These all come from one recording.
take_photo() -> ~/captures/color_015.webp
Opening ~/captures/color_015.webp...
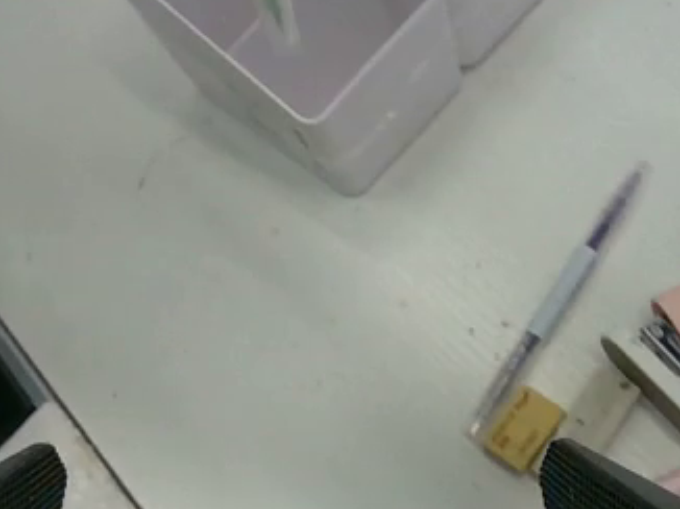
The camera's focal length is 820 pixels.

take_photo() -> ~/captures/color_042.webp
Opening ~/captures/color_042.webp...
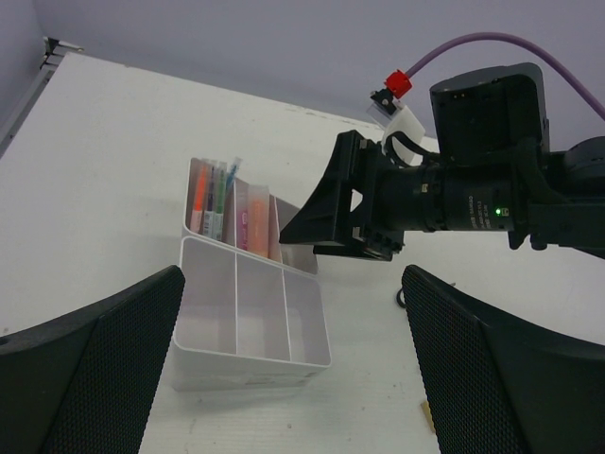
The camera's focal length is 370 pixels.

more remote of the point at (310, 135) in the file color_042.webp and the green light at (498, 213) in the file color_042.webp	the point at (310, 135) in the file color_042.webp
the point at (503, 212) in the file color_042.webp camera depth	26cm
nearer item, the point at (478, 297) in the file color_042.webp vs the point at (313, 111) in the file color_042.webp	the point at (478, 297) in the file color_042.webp
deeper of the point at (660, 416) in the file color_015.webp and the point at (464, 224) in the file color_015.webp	the point at (464, 224) in the file color_015.webp
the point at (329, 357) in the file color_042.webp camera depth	35cm
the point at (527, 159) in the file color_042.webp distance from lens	24cm
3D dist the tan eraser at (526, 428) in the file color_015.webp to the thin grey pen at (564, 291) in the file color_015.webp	7cm
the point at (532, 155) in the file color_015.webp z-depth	42cm
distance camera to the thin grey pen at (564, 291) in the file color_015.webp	37cm
